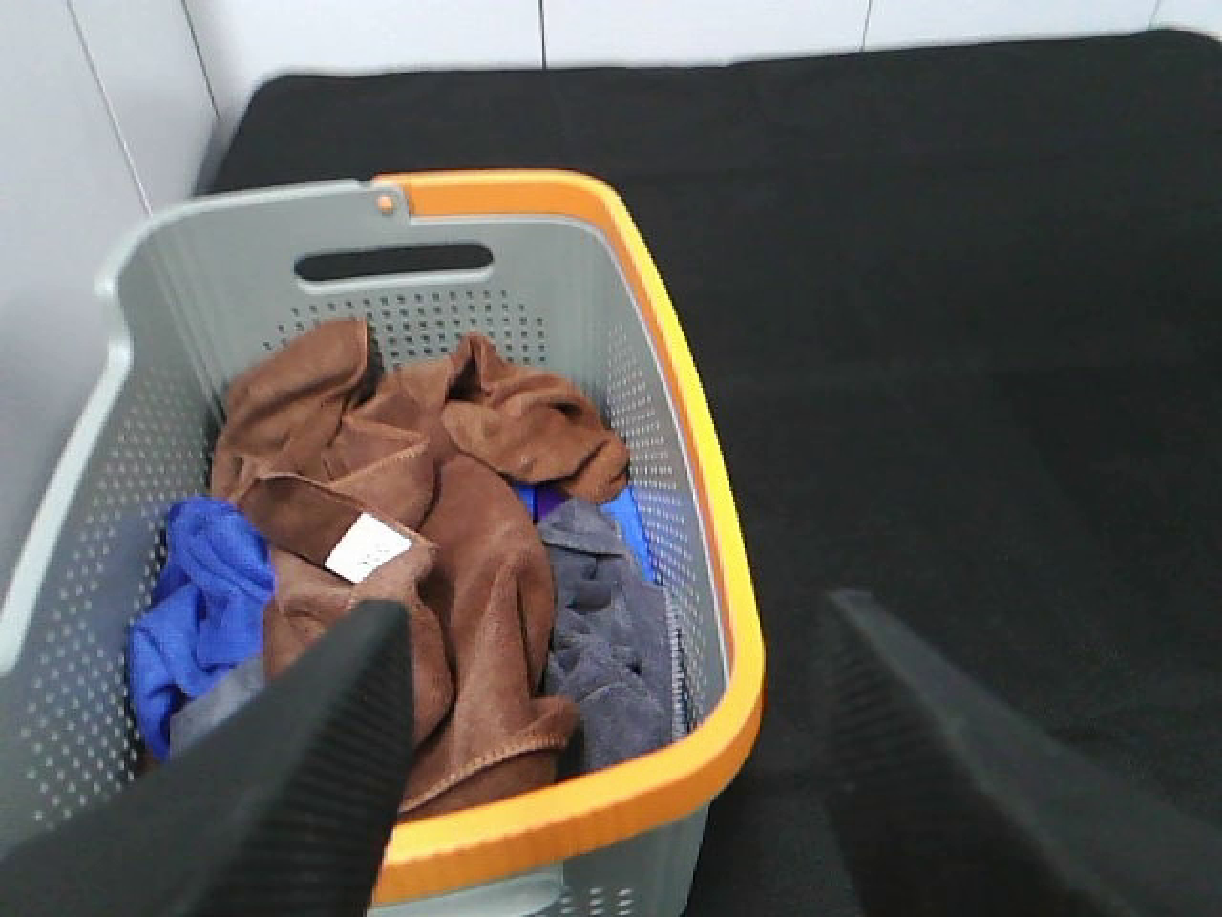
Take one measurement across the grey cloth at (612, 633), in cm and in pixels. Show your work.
Actual span ≈ 5.4 cm
Edge pixels: (554, 640), (670, 628)
Span in the image = sqrt((670 - 554)^2 + (640 - 628)^2) = 117 px
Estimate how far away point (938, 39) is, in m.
1.19
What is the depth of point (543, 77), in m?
1.07
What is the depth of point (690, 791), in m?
0.27
